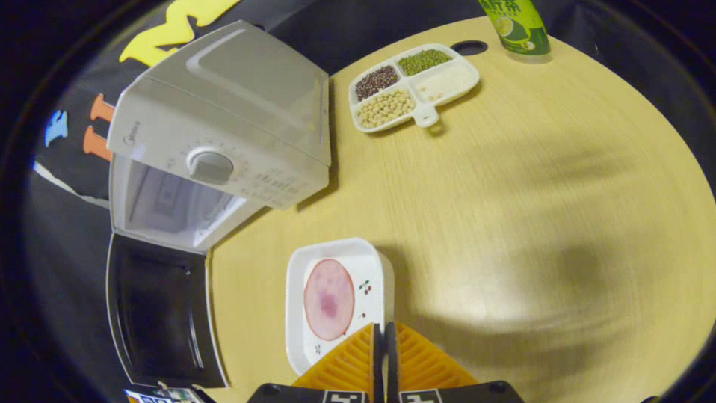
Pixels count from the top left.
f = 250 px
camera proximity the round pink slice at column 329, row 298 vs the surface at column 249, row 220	The round pink slice at column 329, row 298
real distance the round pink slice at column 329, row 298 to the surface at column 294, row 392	125 millimeters
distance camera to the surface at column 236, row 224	367 millimeters
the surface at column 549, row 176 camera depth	126 millimeters
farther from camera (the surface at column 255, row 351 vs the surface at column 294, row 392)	The surface at column 255, row 351
